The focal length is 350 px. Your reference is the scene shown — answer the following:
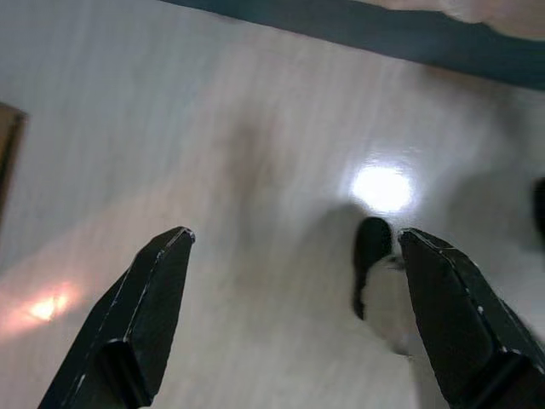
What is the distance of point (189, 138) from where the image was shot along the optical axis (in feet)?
2.23

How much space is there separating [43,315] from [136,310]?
0.91 metres

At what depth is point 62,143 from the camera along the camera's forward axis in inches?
30.16

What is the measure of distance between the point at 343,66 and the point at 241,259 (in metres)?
0.41

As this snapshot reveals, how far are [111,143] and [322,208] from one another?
1.504 feet

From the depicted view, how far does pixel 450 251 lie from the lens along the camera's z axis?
88 mm

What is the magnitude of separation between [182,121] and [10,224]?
1.625 feet

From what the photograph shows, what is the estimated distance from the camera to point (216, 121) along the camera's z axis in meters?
0.67

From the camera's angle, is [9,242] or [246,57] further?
[9,242]

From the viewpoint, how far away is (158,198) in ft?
2.32

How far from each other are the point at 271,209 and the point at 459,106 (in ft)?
1.24

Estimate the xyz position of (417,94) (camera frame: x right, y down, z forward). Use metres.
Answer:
(0.248, -0.192, 0.602)

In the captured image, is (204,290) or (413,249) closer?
(413,249)

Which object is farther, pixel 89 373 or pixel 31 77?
pixel 31 77

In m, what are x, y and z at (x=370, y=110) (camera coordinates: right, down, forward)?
(0.170, -0.167, 0.618)

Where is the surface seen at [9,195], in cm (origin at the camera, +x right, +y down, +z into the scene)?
(-61.3, -2.0, 79.7)

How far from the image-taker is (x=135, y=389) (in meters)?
0.07

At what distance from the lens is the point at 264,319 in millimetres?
689

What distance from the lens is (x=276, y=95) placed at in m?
0.64

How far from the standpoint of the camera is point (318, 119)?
2.082 ft

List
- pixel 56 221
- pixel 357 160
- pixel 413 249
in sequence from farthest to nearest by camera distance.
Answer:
pixel 56 221 → pixel 357 160 → pixel 413 249

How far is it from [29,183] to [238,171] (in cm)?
50.8

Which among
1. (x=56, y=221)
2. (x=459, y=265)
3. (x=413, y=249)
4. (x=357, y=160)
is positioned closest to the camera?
(x=459, y=265)
